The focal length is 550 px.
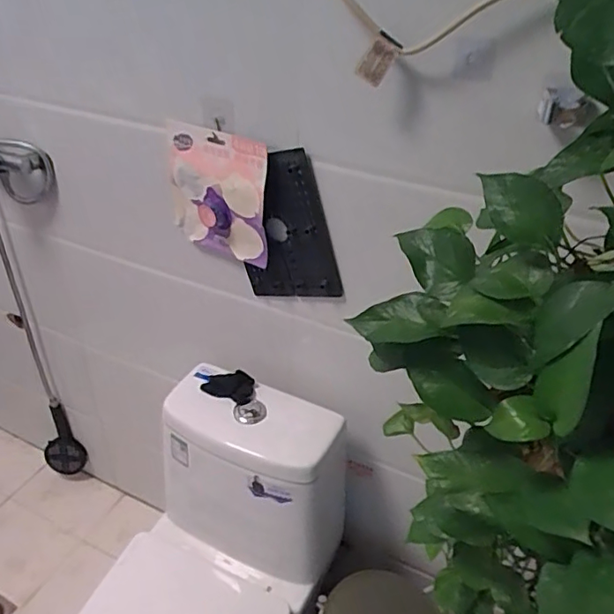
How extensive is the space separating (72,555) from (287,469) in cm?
102.6

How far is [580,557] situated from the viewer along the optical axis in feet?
1.200

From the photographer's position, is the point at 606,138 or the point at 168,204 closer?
the point at 606,138

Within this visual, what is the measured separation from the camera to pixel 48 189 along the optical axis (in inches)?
44.84

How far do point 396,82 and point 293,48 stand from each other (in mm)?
237

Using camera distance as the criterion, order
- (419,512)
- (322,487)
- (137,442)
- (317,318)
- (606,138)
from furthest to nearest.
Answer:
(137,442) > (322,487) > (317,318) > (419,512) > (606,138)

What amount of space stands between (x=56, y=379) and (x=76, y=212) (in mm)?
626

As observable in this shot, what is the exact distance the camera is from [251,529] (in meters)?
1.228

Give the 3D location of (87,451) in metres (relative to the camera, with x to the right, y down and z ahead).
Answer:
(-0.707, 0.465, 1.762)

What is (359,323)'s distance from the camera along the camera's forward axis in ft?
1.701

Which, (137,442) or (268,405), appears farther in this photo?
(137,442)

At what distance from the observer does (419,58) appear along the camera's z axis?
68.1cm

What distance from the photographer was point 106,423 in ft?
5.363

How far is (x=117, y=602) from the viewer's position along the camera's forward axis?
1.056m

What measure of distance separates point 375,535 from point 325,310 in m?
0.573

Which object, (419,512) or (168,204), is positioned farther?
(168,204)

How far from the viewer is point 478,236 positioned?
57.6cm

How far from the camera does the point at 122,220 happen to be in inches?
45.54

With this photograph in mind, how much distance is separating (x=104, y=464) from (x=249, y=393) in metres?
0.956

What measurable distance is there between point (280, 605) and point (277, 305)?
1.902 ft

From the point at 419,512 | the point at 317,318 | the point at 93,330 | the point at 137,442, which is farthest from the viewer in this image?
the point at 137,442

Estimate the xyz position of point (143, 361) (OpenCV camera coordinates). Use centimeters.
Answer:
(-40.2, 13.3, 134.2)

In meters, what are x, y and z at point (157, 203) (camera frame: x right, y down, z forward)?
(-0.291, -0.202, 1.063)
